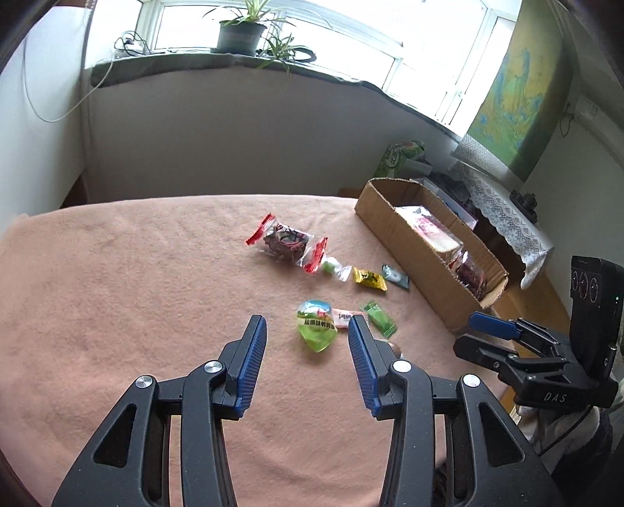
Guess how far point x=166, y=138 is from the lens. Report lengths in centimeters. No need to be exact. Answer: About 55 centimeters
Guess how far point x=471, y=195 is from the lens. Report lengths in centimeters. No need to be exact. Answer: About 103 centimeters
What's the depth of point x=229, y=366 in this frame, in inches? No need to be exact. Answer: About 3 inches
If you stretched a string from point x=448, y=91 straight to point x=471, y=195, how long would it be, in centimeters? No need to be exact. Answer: About 128 centimeters
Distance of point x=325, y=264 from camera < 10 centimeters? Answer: No
